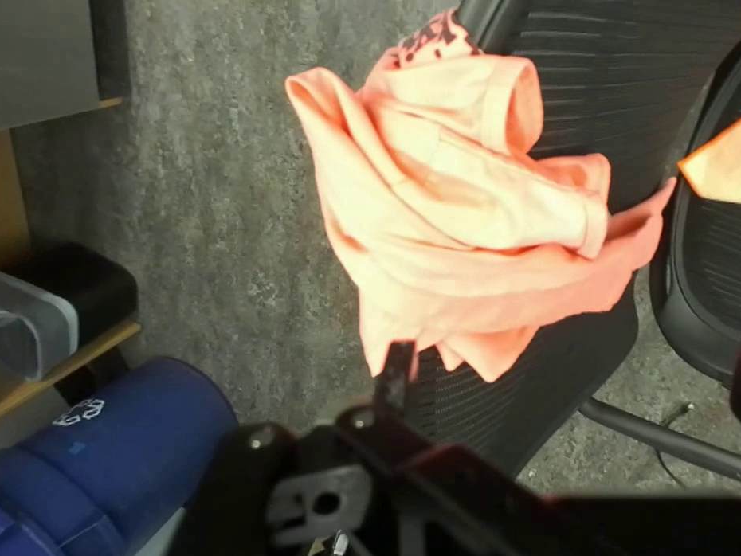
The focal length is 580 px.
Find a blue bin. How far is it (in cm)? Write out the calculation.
Position in the image: (102, 475)
Edge pixels: (75, 405), (152, 534)
Span in pixels = √((152 − 75)² + (534 − 405)²) = 150 px
Physical span ≈ 45.4 cm
Distance from the camera = focal length × physical span ÷ span in pixels = 580 × 45.4 ÷ 150 = 175.5 cm
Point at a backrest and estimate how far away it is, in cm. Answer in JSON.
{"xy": [626, 56], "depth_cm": 37.6}
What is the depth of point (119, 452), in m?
1.682
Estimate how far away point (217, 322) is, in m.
1.894
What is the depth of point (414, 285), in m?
0.325
